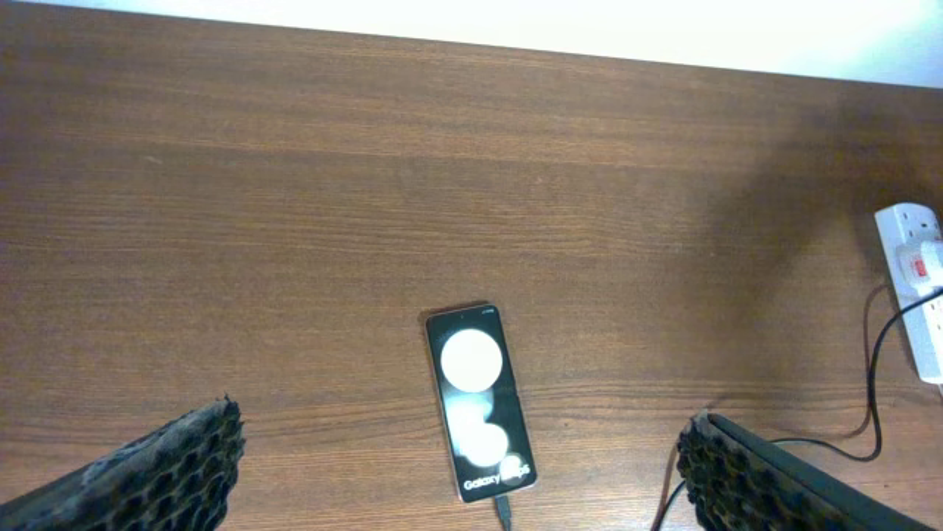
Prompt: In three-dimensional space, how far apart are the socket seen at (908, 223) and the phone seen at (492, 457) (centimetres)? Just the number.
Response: 56.3

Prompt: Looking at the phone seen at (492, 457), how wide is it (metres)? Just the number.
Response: 0.069

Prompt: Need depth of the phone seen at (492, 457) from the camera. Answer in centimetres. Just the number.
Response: 42.2

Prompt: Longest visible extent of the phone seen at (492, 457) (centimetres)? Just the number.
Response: 16.6

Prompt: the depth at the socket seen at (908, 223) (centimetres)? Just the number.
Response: 56.2

